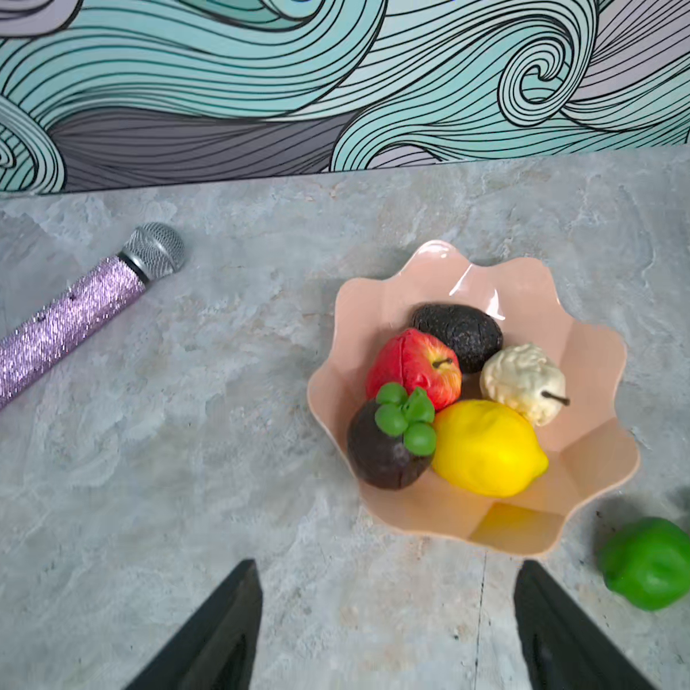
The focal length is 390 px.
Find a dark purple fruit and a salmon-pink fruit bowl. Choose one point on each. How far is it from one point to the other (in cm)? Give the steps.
Dark purple fruit: pixel (385, 466), depth ≈ 24.7 cm
Salmon-pink fruit bowl: pixel (588, 444), depth ≈ 30.1 cm
Offset across the image ≈ 15.8 cm
Depth offset = 30.1 − 24.7 = 5.4 cm
Straight-line distance = √(offset across the image² + depth offset²) = √(15.8² + 5.4²) = 16.7 cm
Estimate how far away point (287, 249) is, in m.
0.442
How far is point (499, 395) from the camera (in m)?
0.296
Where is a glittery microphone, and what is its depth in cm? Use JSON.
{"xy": [21, 357], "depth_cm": 33.1}
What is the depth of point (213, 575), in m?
0.286
